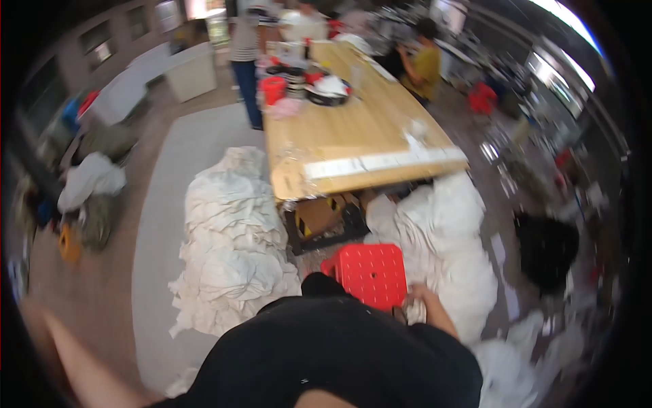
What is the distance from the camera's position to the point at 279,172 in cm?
78.3

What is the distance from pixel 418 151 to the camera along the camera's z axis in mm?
856

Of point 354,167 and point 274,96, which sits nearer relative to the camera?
point 354,167

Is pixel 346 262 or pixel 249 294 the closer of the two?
pixel 346 262

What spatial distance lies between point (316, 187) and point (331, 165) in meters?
0.12

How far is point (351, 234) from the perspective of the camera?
1.36 meters

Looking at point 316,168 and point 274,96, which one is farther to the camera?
point 274,96

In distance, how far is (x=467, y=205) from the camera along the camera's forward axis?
0.87 m

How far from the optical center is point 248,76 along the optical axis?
1.38 metres

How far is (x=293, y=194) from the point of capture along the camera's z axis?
0.74 m

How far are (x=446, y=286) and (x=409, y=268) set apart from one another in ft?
0.90

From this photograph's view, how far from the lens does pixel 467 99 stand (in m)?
1.87

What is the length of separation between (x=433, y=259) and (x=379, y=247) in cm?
37.4

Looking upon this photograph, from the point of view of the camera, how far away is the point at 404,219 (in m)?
1.06

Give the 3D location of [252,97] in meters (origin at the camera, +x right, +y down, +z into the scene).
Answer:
(-0.578, -0.922, 1.582)

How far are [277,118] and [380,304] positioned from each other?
37.82 inches

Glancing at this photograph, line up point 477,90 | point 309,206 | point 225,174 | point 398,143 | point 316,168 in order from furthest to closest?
point 477,90 > point 309,206 > point 225,174 > point 398,143 > point 316,168

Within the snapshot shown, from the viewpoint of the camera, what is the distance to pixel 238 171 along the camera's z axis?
1.49 metres

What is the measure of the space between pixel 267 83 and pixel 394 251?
3.427 feet

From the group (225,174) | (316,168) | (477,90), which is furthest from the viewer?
(477,90)

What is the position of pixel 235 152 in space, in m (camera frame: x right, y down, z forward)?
(-0.647, -0.398, 1.500)

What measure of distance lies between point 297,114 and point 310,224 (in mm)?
650

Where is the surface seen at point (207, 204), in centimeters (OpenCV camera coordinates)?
(-57.2, 0.6, 97.1)
